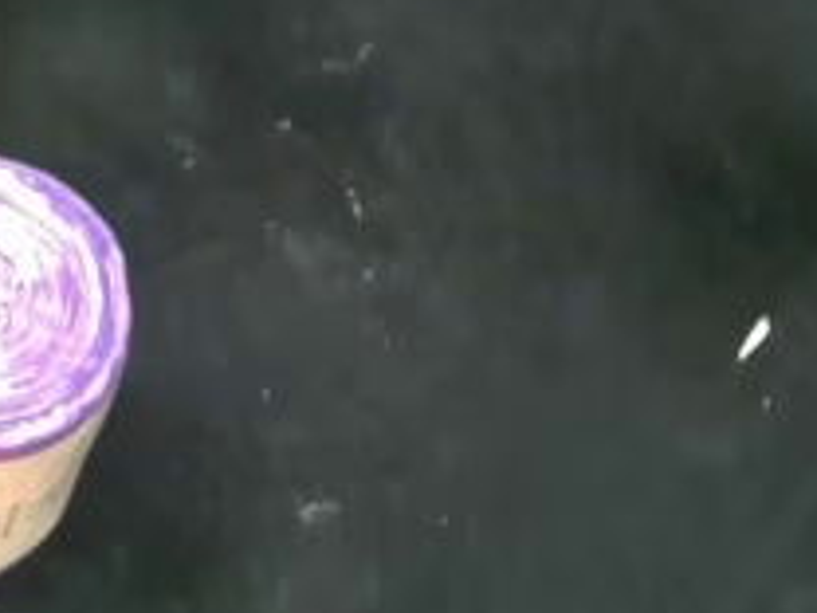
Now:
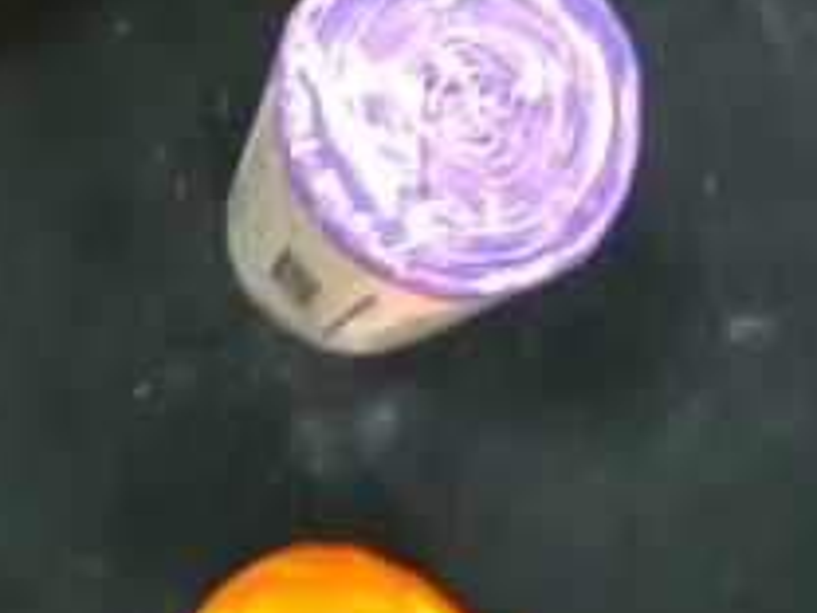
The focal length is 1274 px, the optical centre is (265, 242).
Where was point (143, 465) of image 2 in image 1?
out of view
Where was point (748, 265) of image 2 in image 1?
[307, 456]
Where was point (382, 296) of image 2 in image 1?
out of view
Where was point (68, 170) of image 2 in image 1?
out of view
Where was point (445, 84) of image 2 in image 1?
out of view
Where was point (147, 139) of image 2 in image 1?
out of view
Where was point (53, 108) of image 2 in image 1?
out of view
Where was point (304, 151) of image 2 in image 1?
out of view
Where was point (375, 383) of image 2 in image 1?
out of view
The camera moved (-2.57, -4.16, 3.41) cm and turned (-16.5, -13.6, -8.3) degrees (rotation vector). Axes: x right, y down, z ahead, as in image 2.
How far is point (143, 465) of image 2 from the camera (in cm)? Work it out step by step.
Match in image 1: out of view, so can't triangulate
Depth by eye ~ 29.8 cm
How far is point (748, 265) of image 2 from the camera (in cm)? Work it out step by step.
Match in image 1: (307, 456)
Lens distortion: small
Corrected for the turn = (307, 456) rotated by (16.5, 13.6, 8.3) degrees = (612, 114)
Disparity in y = 114 - 265 = -151 px
Pixels from centre = 114 - 242 = -128 px
Depth = (focal length * move down - pixels from centre * move ahead) / disparity = (1274 * (-4.16) - (-128) * 3.41) / (-151) = (-5299.84 - (-436.48)) / (-151) = -4863.36 / (-151) = 32.2 cm
